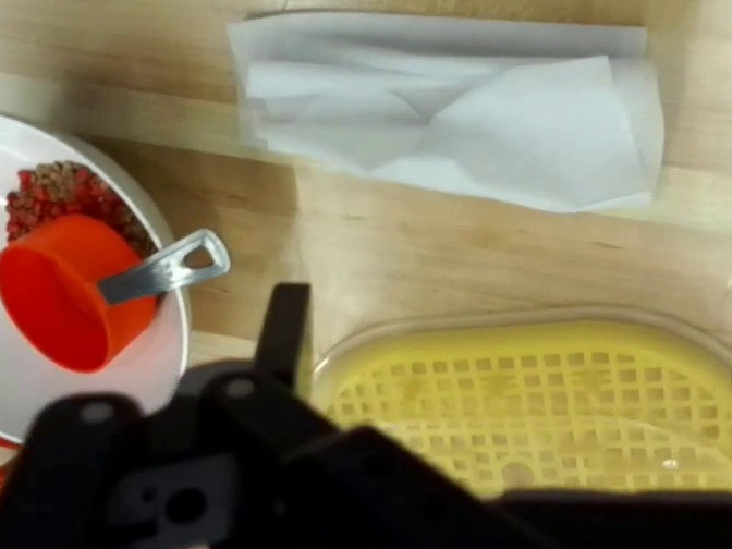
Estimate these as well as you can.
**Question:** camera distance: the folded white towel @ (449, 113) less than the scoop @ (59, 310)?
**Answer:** yep

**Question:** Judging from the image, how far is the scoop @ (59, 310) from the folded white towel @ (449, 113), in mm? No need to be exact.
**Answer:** 230 mm

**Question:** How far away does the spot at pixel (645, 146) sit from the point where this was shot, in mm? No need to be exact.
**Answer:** 306 mm

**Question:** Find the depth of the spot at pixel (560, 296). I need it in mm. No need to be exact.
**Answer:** 377 mm

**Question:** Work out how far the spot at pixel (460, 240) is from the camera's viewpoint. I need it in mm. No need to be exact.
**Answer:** 377 mm

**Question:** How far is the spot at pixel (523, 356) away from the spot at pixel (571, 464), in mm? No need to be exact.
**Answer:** 61 mm

